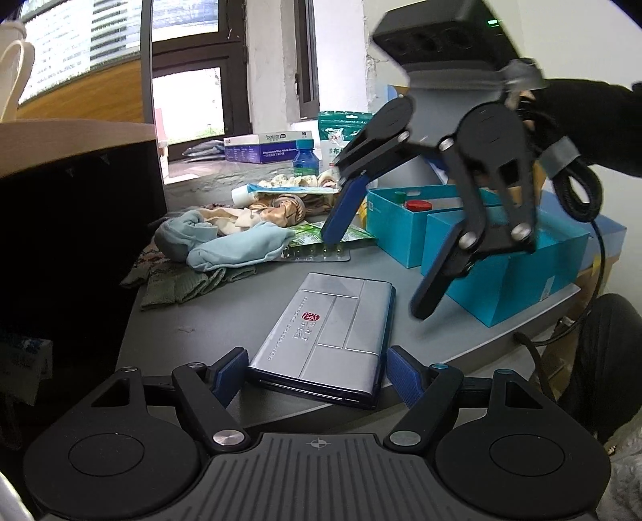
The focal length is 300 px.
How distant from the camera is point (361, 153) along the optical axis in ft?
0.709

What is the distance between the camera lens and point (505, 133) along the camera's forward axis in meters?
0.112

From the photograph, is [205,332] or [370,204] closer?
[205,332]

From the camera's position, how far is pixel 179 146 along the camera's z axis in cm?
121.8

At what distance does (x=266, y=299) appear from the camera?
0.229m

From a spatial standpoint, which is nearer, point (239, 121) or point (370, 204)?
point (370, 204)

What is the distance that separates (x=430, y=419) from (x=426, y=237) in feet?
0.640

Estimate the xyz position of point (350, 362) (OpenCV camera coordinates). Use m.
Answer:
(0.016, 0.042, 0.146)

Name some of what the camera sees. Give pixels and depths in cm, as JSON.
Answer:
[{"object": "blue bottle", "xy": [304, 160], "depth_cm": 45.6}, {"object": "flat silver case", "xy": [329, 332], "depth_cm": 16.6}, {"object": "open teal box", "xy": [405, 224], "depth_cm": 25.1}, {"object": "teal box lid", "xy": [510, 264], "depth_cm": 16.0}]

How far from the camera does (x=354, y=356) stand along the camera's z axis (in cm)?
14.9

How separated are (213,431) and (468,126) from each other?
17.3 cm

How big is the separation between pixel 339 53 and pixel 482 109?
0.657m

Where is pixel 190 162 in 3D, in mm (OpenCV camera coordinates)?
(-436, -393, 895)

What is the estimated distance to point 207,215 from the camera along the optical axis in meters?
0.309

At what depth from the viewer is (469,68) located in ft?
0.399

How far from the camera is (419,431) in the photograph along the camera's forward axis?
2.44 inches

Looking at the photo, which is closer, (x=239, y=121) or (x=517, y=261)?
(x=517, y=261)

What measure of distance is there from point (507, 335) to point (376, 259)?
5.58 inches
